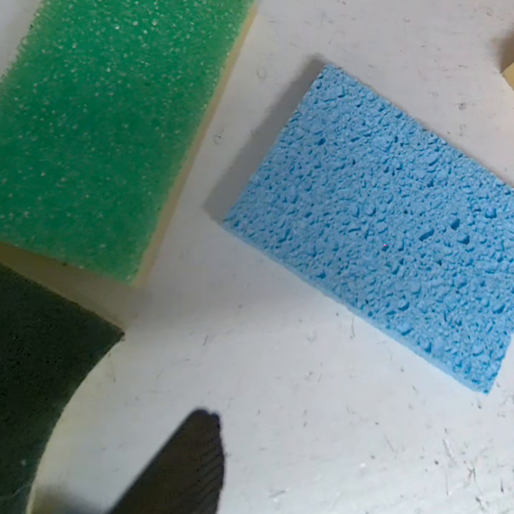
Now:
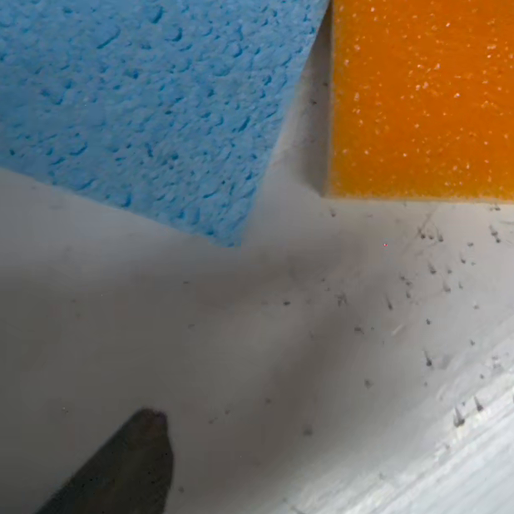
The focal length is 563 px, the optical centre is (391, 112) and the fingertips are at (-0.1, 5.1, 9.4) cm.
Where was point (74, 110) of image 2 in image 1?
[403, 280]
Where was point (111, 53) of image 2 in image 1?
[427, 245]
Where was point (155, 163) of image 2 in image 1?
[447, 326]
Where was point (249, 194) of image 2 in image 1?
[500, 358]
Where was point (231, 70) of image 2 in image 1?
[496, 270]
